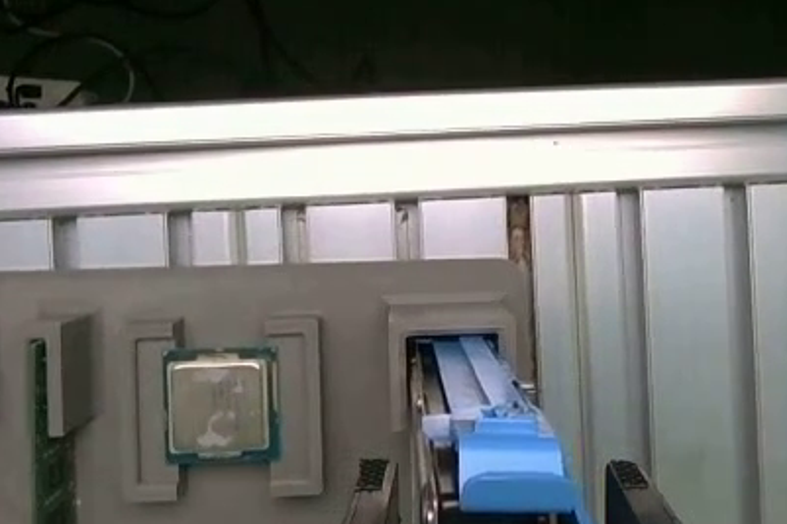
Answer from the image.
If the robot picked up the processor chip at column 222, row 407, it would carry it to the green memory stick at column 52, row 495 by moving it to the left in the frame.
direction to move the green memory stick at column 52, row 495 to reach the grey tray at column 224, row 299, left or right: right
Looking at the image, the green memory stick at column 52, row 495 is positioned relative to the grey tray at column 224, row 299 in this vertical direction: down.
The green memory stick at column 52, row 495 is the target; the vertical direction the processor chip at column 222, row 407 needs to travel in the image is down.
